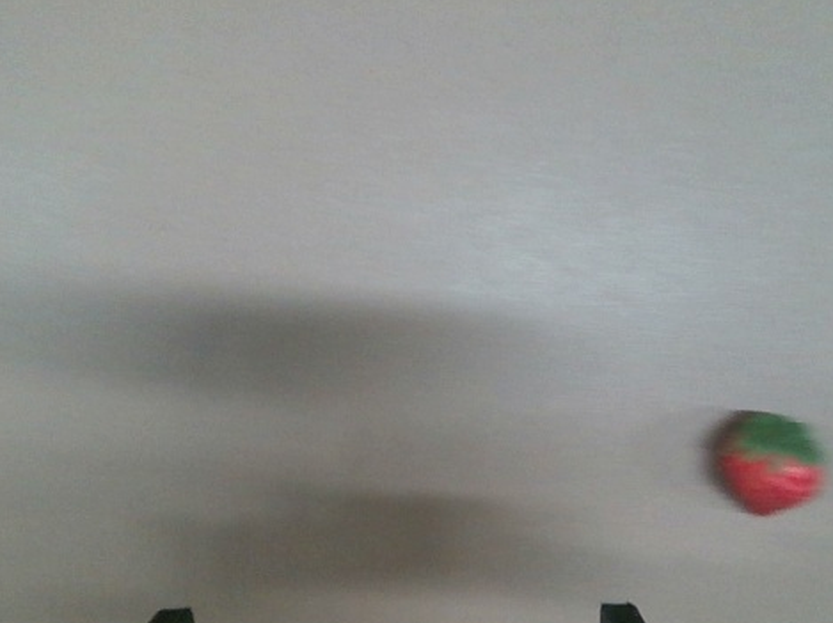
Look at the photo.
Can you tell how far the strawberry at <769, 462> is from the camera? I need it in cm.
Looks like 22.5 cm.
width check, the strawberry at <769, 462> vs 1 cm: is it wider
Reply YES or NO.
YES
